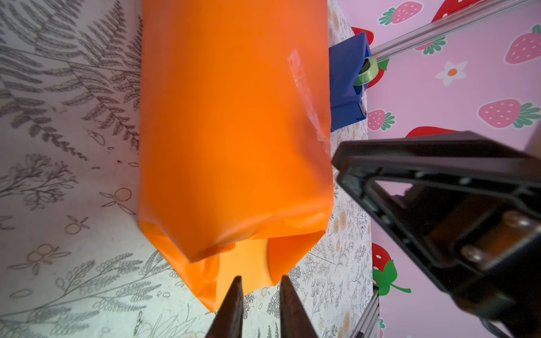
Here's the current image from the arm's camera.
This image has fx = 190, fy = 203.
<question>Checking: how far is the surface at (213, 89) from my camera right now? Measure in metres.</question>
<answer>0.076 m.</answer>
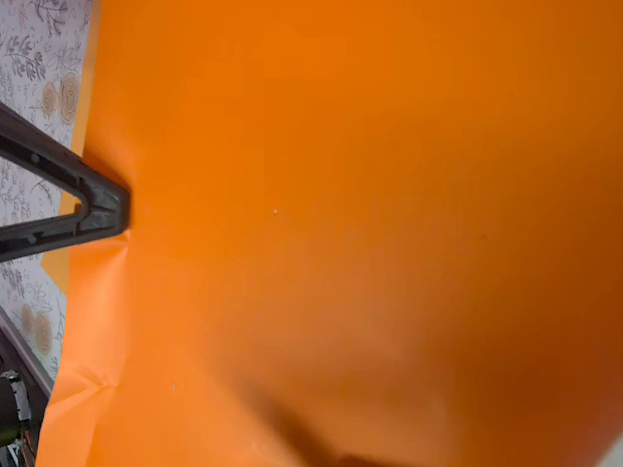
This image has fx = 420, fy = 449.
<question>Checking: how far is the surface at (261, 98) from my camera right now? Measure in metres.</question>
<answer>0.110 m.</answer>
